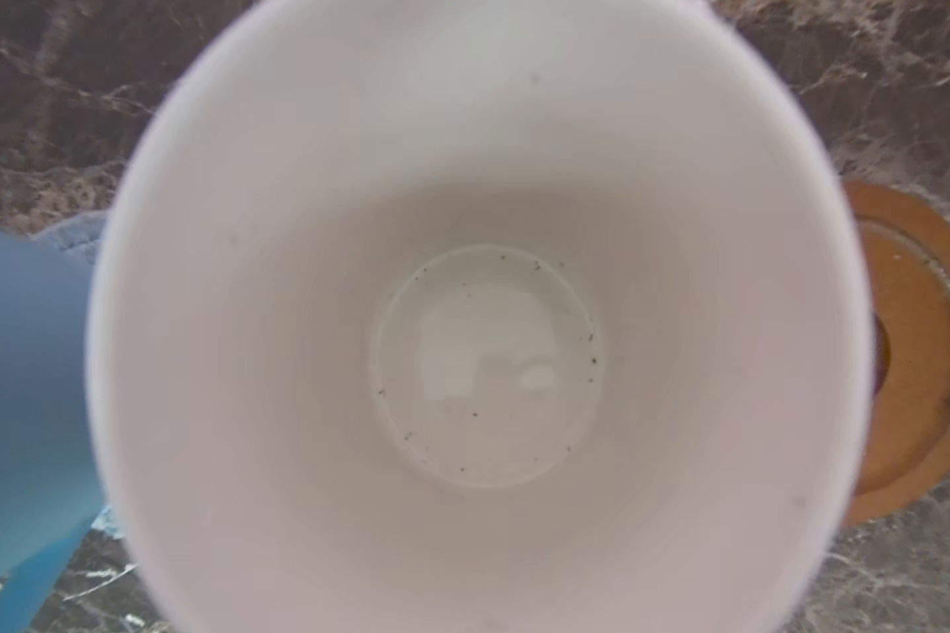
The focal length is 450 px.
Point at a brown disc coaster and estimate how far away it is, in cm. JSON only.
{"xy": [931, 297], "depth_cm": 15.1}
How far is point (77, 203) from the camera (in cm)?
15.7
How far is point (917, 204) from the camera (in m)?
0.15
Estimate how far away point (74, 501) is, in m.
0.11
